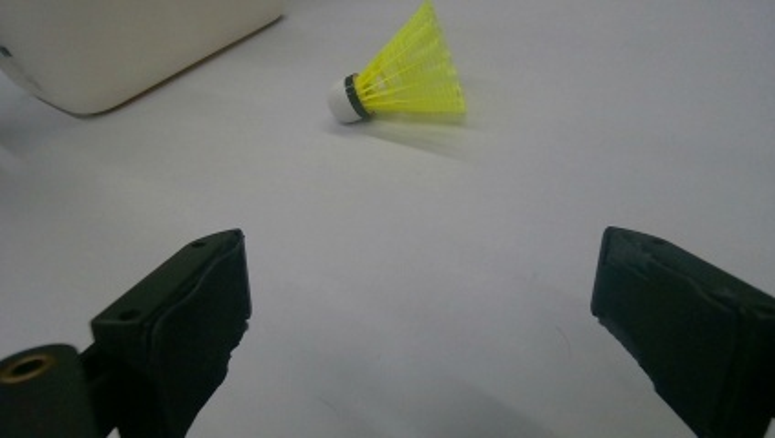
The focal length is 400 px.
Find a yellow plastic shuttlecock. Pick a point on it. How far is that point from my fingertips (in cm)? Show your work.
Where the fingertips would meet: pixel (418, 241), depth: about 11.2 cm
Yellow plastic shuttlecock: pixel (408, 83), depth: about 22.4 cm
Forward = object depth - fingertip depth = 22.4 - 11.2 = 11.2 cm
Right of the fingertips: about 0.3 cm
Down from the fingertips: about -8.3 cm
Straight-line distance = sqrt(forward^2 + right^2 + down^2) = sqrt(11.2^2 + 0.3^2 + (-8.3)^2) = 13.9 cm
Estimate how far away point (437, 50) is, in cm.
20.7
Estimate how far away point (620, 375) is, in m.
0.125
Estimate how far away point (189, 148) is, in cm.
26.6
